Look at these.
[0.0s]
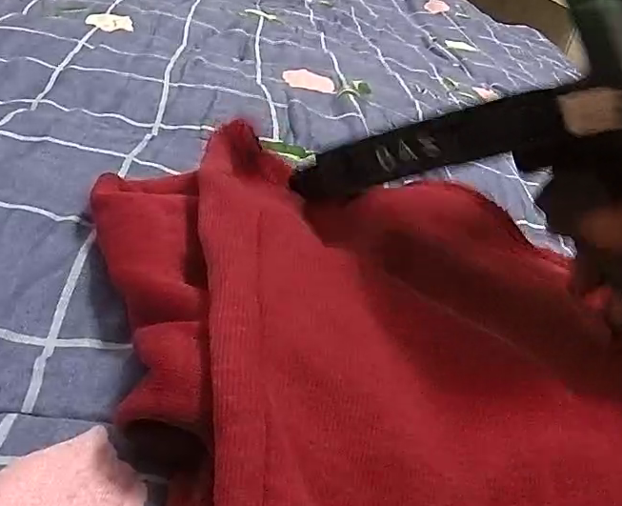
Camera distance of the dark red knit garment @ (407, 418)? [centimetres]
18.4
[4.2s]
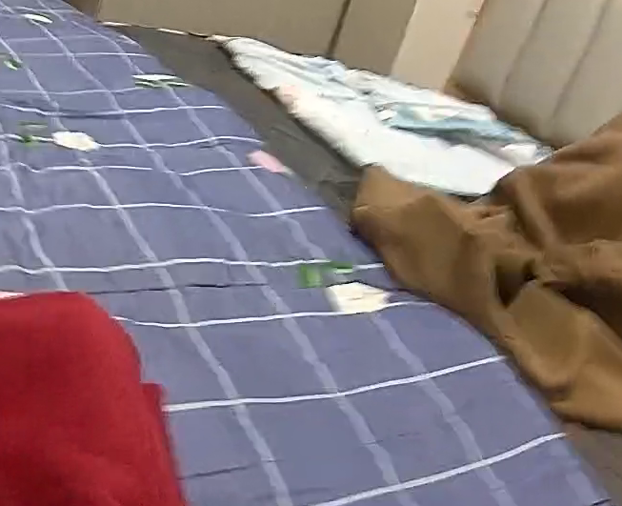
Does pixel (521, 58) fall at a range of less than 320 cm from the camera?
yes
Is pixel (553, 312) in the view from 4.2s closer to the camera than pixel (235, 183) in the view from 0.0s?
no
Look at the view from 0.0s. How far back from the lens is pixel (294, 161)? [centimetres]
38.3
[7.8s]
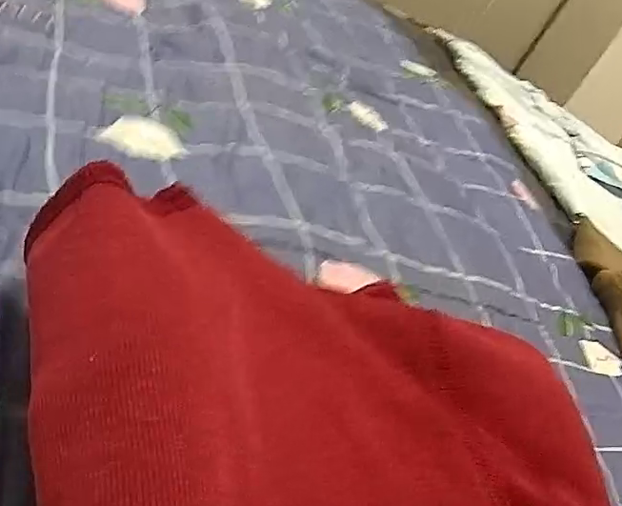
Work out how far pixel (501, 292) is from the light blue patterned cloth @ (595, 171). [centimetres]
75.3
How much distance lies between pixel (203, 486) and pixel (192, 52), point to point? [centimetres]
44.8
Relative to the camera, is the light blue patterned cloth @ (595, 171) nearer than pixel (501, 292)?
no
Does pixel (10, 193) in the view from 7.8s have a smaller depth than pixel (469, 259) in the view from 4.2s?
yes
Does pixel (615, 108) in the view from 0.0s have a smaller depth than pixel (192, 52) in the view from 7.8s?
yes
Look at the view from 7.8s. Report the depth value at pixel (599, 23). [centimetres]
207.8
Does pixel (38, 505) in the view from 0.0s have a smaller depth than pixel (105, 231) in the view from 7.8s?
yes
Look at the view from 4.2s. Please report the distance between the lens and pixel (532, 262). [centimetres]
63.0
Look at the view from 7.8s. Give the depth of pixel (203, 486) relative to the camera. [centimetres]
15.4
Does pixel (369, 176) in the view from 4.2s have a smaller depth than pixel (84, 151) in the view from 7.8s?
no
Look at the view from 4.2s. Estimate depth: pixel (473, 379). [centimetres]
44.0
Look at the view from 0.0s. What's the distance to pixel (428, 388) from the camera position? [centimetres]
20.3
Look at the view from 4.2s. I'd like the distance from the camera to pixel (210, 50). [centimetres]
124.2
